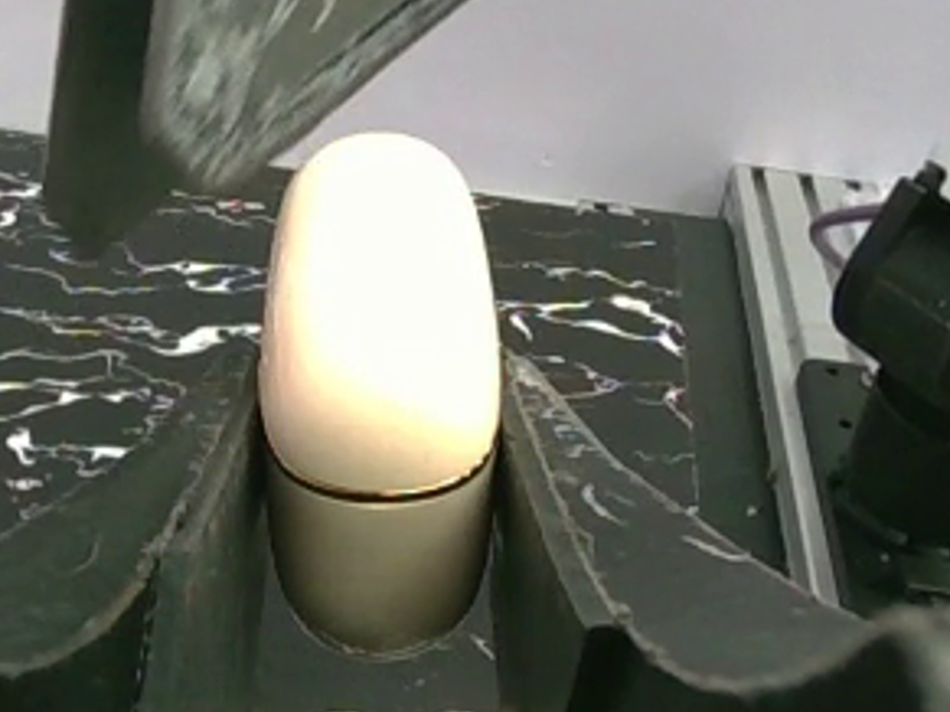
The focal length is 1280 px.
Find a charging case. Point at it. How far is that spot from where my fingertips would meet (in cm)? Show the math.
Where the fingertips would meet: pixel (373, 393), depth: about 14.9 cm
Charging case: pixel (380, 298), depth: about 11.6 cm
Ahead = object depth - fingertip depth = 11.6 - 14.9 = -3.3 cm
Right of the fingertips: about 0.1 cm
Down from the fingertips: about -1.3 cm
Straight-line distance = sqrt(ahead^2 + right^2 + down^2) = sqrt((-3.3)^2 + 0.1^2 + (-1.3)^2) = 3.5 cm
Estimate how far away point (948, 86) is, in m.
0.767
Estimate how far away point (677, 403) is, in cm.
59.6
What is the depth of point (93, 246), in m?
0.207
